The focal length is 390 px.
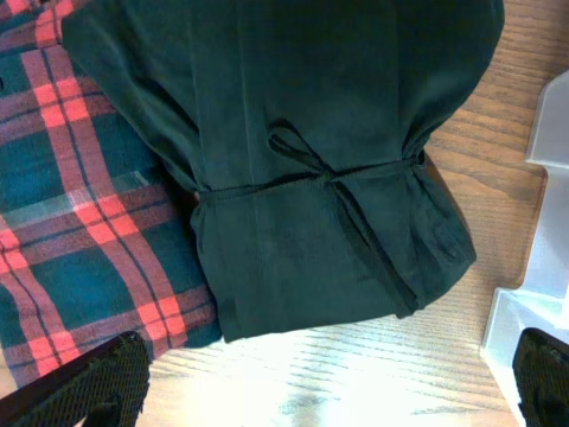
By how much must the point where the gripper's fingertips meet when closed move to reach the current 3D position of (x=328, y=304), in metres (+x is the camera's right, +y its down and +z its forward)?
(0.023, 0.031, 0.177)

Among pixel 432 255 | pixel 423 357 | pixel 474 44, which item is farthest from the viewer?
pixel 423 357

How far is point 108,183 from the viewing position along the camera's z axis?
26.7cm

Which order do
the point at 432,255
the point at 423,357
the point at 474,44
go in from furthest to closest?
1. the point at 423,357
2. the point at 432,255
3. the point at 474,44

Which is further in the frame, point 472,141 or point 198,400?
point 198,400

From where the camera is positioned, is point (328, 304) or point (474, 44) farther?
point (328, 304)

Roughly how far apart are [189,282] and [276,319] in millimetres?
68

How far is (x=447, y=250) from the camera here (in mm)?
264

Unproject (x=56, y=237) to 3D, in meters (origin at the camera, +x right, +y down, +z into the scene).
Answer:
(-0.151, 0.016, 0.270)

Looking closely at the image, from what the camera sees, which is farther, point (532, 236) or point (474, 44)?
point (532, 236)

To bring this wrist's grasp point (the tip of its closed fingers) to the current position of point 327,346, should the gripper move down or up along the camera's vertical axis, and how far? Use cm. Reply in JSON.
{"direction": "down", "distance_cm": 7.6}

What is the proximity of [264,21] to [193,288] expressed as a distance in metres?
0.186

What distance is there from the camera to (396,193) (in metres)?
0.250

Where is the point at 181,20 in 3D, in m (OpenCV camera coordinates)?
(-0.065, -0.123, 0.252)

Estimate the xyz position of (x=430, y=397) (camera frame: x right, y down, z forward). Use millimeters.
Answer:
(123, 155, 310)

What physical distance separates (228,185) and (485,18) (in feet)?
0.654

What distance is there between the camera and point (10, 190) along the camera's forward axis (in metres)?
0.269

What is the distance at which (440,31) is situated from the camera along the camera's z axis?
23.1 cm

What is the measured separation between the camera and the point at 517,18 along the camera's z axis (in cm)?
27.1

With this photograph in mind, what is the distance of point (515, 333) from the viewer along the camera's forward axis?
28.6 centimetres

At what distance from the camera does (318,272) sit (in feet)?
0.876

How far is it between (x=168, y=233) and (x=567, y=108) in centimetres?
28.9

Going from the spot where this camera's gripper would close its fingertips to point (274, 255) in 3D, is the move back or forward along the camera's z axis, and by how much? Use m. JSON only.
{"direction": "forward", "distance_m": 0.176}

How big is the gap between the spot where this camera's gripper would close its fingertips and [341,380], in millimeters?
249

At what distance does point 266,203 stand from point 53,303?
0.160 metres

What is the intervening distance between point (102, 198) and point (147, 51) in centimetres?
10.0

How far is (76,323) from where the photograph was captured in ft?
0.910
